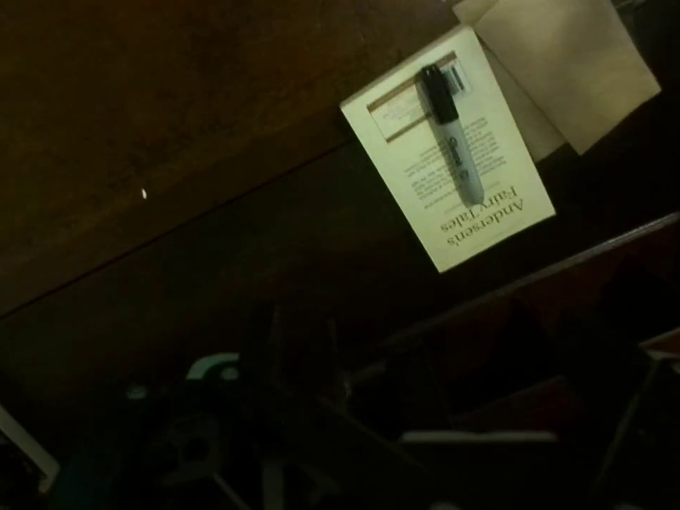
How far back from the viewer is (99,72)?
453 mm

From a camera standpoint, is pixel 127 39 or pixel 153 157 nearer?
pixel 127 39

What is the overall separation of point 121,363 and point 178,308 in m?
0.101

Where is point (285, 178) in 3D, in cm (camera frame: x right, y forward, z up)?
(-5.3, 50.2, 7.4)

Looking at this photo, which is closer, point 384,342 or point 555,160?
point 555,160

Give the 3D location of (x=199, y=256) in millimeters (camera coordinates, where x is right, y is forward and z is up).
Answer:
(-144, 527, -2)

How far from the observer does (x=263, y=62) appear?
0.459 metres

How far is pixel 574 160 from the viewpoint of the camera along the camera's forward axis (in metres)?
0.514

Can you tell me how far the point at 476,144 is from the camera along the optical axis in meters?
0.486

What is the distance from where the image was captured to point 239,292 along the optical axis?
1.805 ft

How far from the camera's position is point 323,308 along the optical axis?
22.37 inches

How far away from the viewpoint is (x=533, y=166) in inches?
19.77

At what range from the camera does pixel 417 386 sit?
1.748 ft

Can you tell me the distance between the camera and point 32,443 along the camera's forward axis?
59.4 centimetres

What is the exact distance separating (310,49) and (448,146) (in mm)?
152

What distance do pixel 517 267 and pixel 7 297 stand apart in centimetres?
53.8

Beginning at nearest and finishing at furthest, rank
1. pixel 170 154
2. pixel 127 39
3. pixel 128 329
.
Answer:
pixel 127 39 → pixel 170 154 → pixel 128 329

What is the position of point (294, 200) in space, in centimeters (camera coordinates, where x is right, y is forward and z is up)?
(-4.5, 51.1, 5.3)

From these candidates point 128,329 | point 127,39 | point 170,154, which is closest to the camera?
point 127,39

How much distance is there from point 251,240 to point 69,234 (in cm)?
17.9

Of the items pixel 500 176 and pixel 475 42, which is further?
pixel 500 176

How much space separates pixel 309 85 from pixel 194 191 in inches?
5.85

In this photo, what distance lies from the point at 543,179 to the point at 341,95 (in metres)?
0.216
